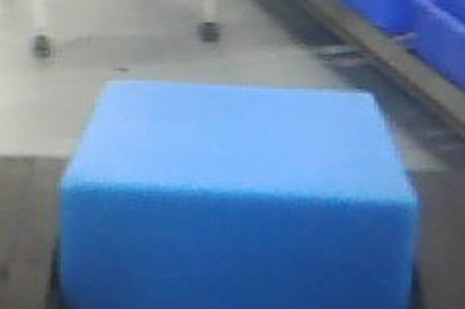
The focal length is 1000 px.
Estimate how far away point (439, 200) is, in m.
0.104
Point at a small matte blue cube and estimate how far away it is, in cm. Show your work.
Location: (237, 221)
Edges: (62, 281), (407, 300)
Size in pixels = sqrt((407 - 62)^2 + (300 - 281)^2) = 346 px
True size ≈ 3.2 cm
Distance = focal length * true size / size in pixels = 1000 * 3.2 / 346 = 9.2 cm
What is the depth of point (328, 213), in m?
0.089
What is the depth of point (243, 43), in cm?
267.4
